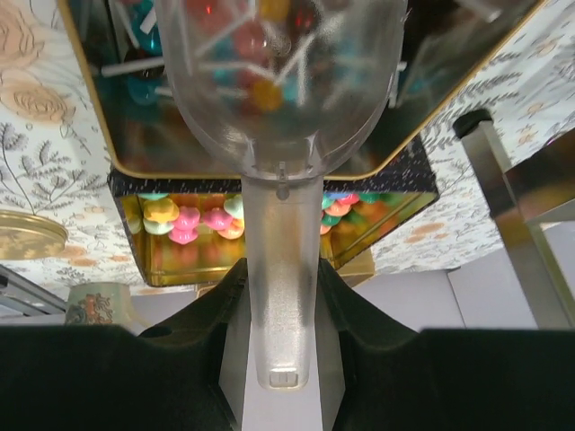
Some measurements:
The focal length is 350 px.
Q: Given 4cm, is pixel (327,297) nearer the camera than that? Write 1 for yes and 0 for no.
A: 0
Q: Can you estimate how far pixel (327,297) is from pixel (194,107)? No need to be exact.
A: Looks like 6cm.
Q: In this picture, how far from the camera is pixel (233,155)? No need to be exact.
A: About 10cm.
